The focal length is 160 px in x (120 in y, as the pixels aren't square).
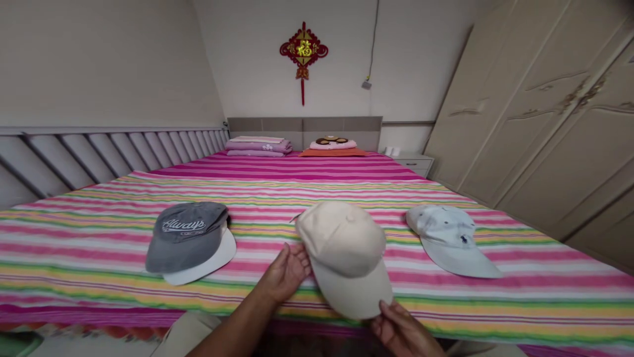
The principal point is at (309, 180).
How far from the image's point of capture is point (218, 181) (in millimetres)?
977

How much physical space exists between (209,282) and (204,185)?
28.74 inches

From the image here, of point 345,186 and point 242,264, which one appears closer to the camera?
point 242,264

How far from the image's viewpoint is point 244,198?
75.3cm

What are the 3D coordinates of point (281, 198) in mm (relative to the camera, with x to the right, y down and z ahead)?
(-133, 115, 745)

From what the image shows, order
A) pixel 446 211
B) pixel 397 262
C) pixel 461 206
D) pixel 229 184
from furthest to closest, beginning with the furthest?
1. pixel 229 184
2. pixel 461 206
3. pixel 446 211
4. pixel 397 262

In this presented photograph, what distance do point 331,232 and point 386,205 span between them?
19.41 inches

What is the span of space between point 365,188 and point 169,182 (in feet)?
3.956

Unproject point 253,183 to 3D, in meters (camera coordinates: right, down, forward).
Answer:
(-0.337, 0.025, 0.932)

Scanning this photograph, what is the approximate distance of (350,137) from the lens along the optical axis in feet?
6.729

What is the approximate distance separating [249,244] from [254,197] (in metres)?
0.328

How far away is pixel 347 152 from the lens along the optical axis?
66.70 inches

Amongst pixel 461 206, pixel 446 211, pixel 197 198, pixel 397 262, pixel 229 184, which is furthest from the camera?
pixel 229 184

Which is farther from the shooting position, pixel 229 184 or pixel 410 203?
pixel 229 184

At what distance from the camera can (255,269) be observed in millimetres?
397

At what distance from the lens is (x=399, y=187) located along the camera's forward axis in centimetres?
88.3

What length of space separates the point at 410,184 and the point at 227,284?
1017mm

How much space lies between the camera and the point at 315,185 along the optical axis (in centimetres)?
91.8

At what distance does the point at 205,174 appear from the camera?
111.0 cm

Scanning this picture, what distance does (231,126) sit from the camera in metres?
2.180

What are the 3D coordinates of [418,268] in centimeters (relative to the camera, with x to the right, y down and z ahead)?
(27.4, 29.4, 39.3)

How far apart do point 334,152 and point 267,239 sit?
56.67 inches

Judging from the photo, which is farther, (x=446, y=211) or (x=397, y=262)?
(x=446, y=211)
